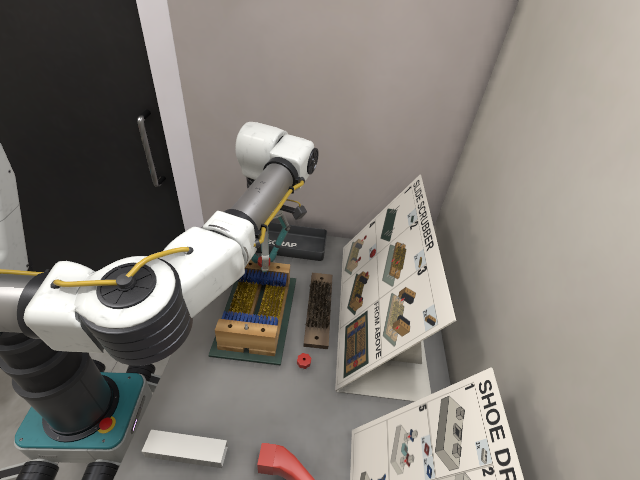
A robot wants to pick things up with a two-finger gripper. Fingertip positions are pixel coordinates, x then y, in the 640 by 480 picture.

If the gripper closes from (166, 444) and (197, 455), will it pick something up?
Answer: No

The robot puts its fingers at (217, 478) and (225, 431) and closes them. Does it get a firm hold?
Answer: No

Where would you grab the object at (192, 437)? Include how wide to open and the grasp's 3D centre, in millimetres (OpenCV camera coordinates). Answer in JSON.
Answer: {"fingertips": [[180, 469], [192, 432]], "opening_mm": 57, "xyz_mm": [-224, 354, 607]}

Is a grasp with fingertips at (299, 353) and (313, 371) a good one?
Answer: Yes

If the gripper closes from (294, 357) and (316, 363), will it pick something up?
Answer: Yes

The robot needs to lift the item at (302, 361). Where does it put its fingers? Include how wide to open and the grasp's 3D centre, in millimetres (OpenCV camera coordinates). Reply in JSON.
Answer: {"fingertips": [[291, 362], [315, 364]], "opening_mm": 50, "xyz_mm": [-34, 256, 746]}

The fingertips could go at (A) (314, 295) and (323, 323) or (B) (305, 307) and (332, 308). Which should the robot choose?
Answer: B

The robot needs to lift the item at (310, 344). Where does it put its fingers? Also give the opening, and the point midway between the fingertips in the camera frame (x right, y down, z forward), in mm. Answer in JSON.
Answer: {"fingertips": [[304, 304], [333, 307]], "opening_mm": 69, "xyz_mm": [-2, 157, 857]}

